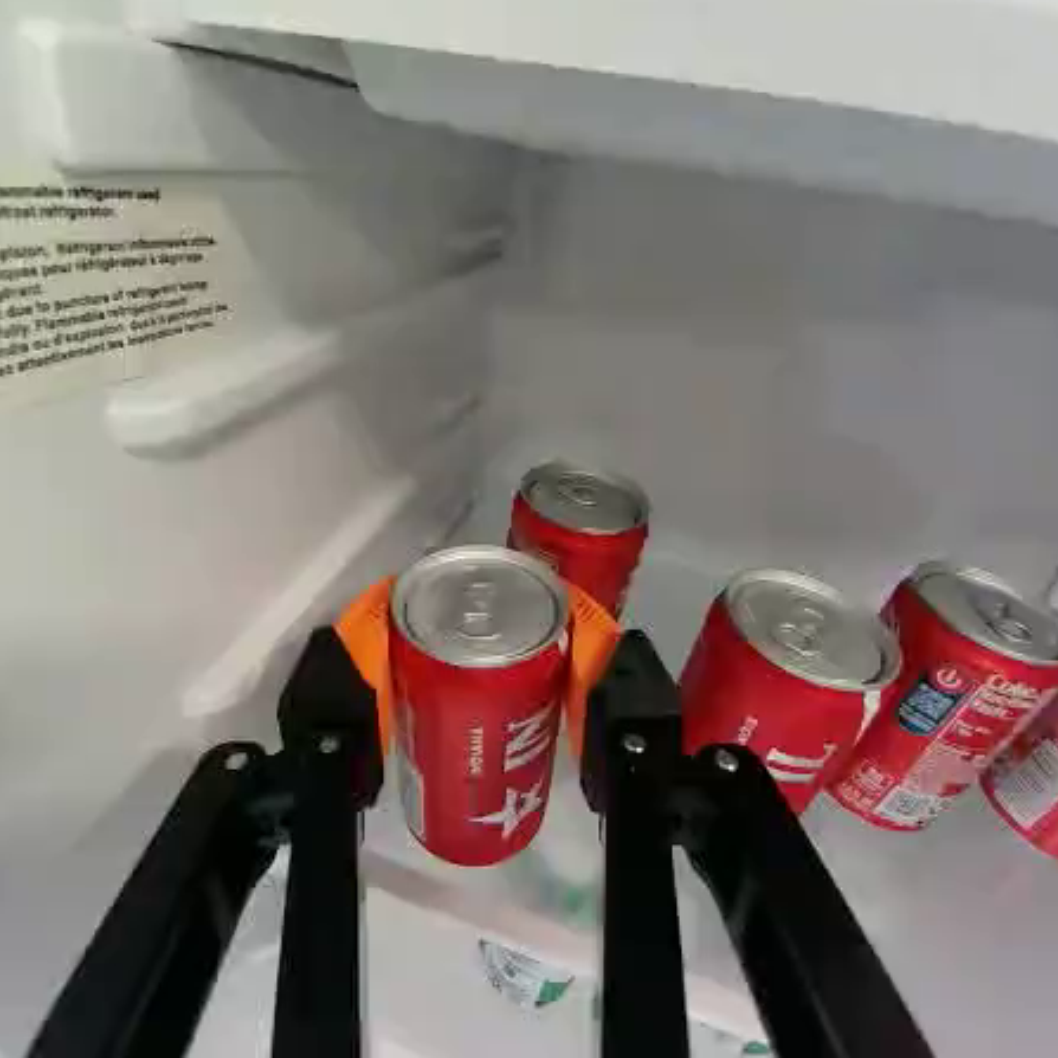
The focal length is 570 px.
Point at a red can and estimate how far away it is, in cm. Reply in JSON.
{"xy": [481, 739], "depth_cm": 16.3}
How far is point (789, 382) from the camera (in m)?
0.32
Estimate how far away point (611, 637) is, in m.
0.17
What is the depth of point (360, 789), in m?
0.12
